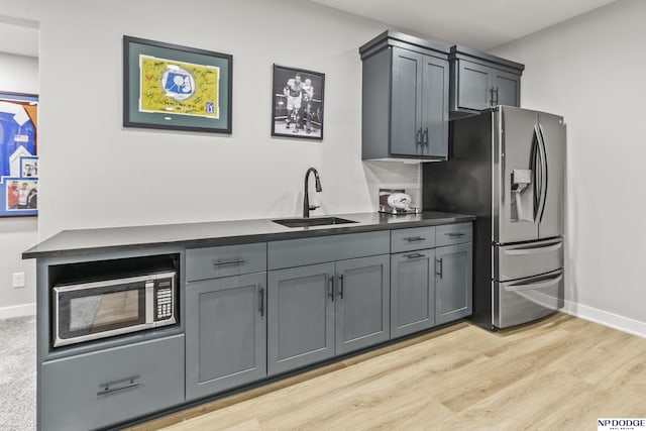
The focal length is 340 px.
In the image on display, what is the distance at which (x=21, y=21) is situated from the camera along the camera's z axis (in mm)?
1968

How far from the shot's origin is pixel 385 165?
325cm

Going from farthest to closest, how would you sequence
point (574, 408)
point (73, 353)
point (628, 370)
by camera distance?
point (628, 370) > point (574, 408) > point (73, 353)

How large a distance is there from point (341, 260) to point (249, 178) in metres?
0.96

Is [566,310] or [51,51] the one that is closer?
[51,51]

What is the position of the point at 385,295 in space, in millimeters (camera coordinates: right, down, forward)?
(435, 559, 2404)

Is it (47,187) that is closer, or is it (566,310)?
(47,187)

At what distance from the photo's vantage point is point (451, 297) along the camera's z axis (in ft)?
9.13

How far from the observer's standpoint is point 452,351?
7.98ft

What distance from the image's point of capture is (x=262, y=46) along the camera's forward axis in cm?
259

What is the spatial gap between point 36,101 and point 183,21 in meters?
1.73

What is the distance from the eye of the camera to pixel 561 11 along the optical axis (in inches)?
116

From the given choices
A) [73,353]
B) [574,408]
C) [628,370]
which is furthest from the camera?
[628,370]

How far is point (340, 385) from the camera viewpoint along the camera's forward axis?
2.03 m

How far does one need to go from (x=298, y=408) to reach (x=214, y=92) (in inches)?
81.4

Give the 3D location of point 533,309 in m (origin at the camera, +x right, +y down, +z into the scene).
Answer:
(1.77, 0.79, 2.88)

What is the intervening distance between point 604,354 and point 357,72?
113 inches

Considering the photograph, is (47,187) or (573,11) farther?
(573,11)

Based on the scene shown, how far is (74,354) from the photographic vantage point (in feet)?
5.00

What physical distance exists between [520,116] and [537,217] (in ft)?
2.77

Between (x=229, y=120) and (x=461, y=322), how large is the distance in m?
2.51

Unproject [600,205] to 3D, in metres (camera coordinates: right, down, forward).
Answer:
(2.37, -0.09, 2.94)

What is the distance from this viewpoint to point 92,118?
209cm
